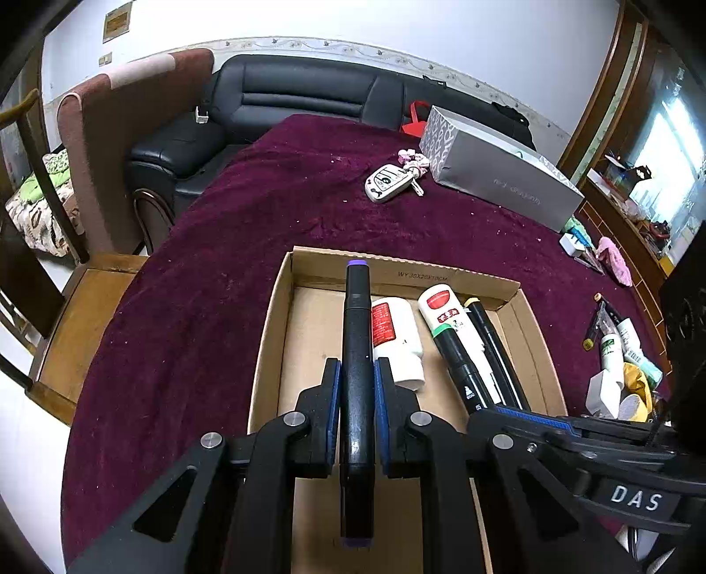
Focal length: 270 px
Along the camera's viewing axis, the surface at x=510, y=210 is 40 centimetres out.
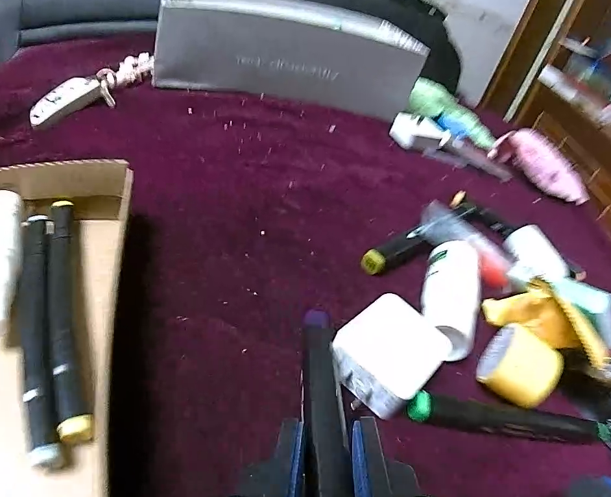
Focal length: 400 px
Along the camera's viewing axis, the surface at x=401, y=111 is 45 centimetres out.
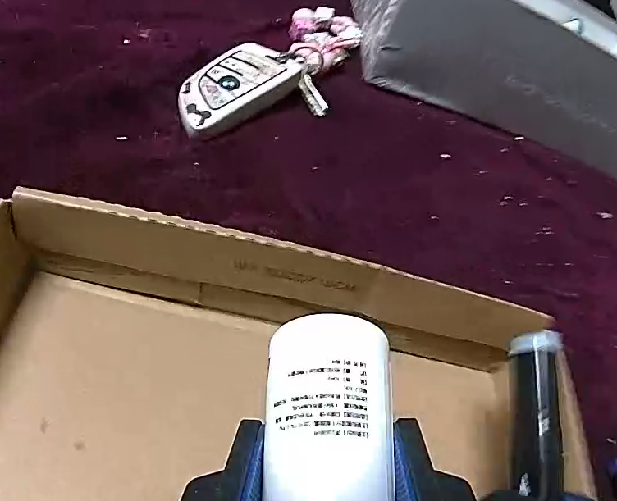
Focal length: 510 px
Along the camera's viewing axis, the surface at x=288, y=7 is 38 centimetres out.
